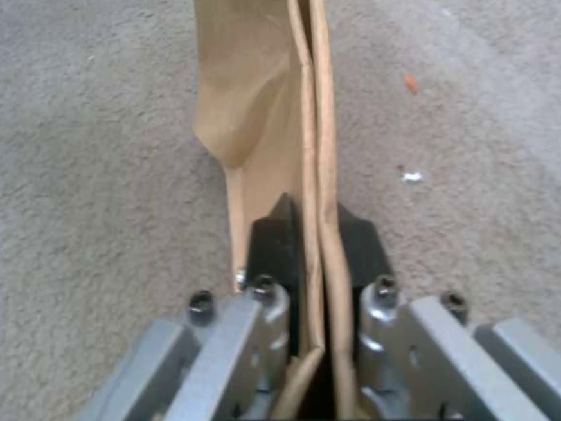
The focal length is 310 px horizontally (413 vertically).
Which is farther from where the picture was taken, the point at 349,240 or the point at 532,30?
the point at 532,30

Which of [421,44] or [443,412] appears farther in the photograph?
[421,44]

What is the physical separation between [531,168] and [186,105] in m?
0.215

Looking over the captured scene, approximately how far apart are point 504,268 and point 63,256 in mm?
227

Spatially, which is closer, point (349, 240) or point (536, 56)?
point (349, 240)

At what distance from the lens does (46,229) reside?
16.5cm

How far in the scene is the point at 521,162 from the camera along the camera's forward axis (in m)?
0.187

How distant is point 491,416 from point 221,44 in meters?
0.159

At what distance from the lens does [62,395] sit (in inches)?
5.20

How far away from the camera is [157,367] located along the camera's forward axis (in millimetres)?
68

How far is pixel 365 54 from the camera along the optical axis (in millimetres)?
223

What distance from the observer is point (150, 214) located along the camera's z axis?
0.556 feet

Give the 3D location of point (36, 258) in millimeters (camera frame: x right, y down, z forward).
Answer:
(-125, 18, 158)

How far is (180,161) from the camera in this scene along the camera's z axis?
0.185 meters

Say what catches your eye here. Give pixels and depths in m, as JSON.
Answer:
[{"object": "folded tan paper", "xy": [273, 110], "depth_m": 0.152}]

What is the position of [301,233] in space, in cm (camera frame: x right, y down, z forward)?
(0.7, 0.6, 11.0)

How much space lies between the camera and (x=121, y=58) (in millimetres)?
218

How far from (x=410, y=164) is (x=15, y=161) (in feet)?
0.768
